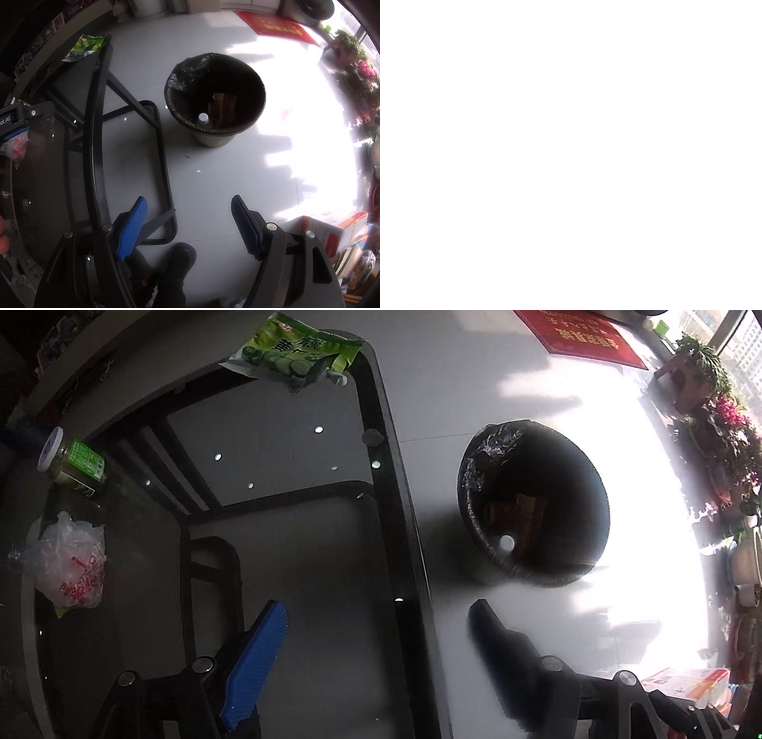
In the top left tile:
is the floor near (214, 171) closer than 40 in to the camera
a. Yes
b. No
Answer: a
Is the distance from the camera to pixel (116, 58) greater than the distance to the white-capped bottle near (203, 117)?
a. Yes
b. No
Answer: a
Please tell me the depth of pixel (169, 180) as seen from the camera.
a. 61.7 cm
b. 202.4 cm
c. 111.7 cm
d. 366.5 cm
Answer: a
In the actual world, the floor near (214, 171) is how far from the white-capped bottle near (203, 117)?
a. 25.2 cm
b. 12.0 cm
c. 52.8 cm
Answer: a
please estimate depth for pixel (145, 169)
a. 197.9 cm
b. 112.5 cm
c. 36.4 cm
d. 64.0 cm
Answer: d
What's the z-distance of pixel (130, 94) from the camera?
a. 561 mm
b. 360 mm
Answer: b
